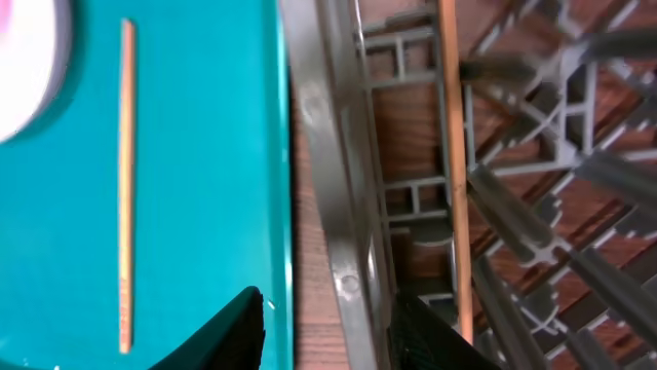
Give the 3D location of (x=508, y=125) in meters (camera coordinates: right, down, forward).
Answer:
(0.093, -0.029, 0.168)

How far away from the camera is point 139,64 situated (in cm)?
19.1

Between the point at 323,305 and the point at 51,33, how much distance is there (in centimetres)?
22.2

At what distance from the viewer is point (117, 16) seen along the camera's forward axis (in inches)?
7.25

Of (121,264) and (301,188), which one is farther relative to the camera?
(121,264)

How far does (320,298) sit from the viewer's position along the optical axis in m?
0.224

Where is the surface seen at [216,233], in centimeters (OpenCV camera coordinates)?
(-7.3, 3.3, 22.1)

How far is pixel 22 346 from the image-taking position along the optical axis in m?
0.288

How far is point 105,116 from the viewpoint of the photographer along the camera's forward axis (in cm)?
20.5

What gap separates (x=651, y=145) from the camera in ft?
0.522

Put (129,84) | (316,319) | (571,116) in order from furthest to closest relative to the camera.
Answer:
(316,319) > (129,84) > (571,116)

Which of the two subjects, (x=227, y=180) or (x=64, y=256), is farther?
(x=64, y=256)

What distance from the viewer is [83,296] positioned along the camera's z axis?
258 millimetres

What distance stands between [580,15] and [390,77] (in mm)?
87

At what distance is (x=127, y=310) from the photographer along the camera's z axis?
254mm

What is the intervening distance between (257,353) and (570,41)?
0.185 m

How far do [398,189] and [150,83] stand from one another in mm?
157
